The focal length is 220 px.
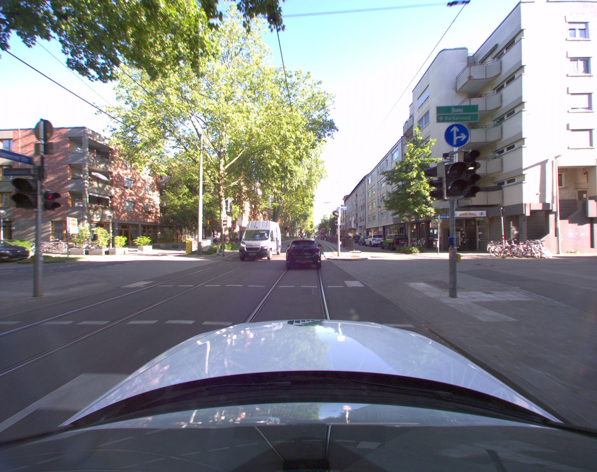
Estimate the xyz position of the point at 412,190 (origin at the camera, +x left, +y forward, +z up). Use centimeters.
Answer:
(-906, 1837, 360)

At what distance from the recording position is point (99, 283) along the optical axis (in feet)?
25.5

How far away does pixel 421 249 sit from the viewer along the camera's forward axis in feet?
62.7

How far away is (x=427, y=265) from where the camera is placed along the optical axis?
1104 cm

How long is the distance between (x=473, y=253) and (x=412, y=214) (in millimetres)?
5553

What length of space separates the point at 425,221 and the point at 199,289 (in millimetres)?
24734

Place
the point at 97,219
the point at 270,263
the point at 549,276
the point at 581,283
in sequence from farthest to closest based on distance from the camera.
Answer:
1. the point at 97,219
2. the point at 270,263
3. the point at 549,276
4. the point at 581,283

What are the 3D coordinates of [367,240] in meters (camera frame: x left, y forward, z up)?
(-9.08, 31.49, -0.85)

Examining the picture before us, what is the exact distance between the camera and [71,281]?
316 inches

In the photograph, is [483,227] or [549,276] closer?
[549,276]

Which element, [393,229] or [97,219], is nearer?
[97,219]

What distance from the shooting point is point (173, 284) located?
287 inches

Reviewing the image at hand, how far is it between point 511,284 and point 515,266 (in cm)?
512

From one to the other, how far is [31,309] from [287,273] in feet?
23.0

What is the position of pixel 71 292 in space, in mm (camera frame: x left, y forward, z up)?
(6568, 6357, -1634)

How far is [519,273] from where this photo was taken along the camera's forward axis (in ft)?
27.8

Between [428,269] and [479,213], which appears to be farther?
[479,213]

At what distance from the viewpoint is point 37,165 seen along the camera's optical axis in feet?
19.7

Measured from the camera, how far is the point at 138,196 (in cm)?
3283

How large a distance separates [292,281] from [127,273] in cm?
766

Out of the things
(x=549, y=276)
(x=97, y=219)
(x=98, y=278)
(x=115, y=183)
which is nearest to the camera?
(x=549, y=276)

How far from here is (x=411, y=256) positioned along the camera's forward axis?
15404 mm

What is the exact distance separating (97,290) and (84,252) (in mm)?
17292
